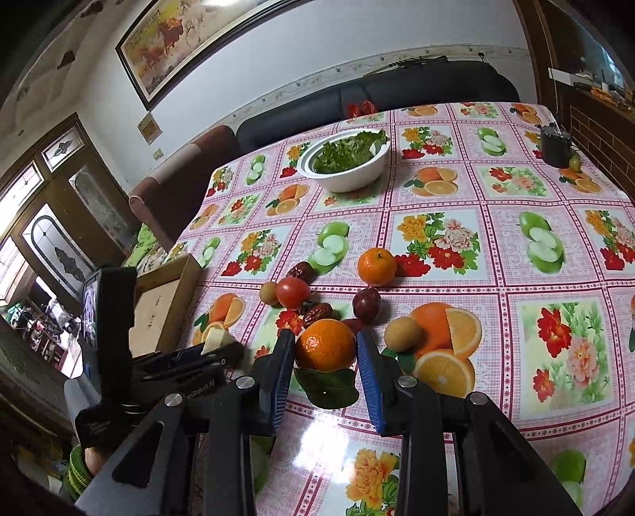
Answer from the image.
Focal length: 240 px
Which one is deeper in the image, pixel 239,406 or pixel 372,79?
Pixel 372,79.
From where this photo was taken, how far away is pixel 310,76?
1228mm.
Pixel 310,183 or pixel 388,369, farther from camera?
Pixel 310,183.
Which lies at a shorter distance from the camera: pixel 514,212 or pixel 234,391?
Pixel 234,391.
